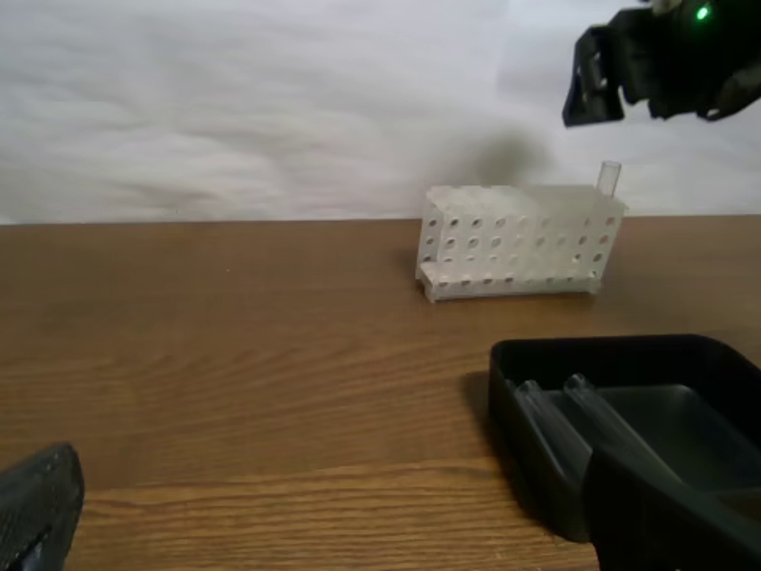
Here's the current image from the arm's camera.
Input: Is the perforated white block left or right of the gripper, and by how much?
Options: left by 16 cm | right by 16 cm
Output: right by 16 cm
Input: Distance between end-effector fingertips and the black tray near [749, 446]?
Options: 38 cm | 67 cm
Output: 38 cm
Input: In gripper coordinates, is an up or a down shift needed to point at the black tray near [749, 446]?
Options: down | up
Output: down
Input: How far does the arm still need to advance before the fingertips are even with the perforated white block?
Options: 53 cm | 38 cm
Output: 38 cm
